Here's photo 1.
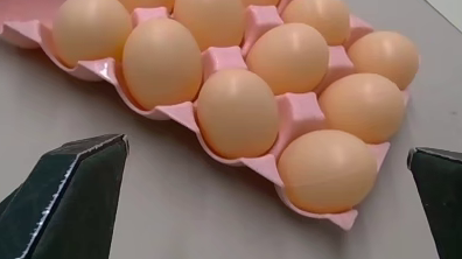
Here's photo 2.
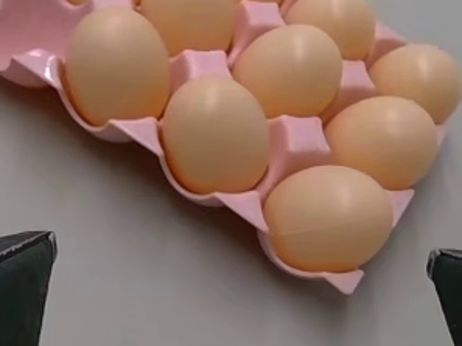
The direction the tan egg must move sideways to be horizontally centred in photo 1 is left.
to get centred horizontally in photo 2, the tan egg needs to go right.
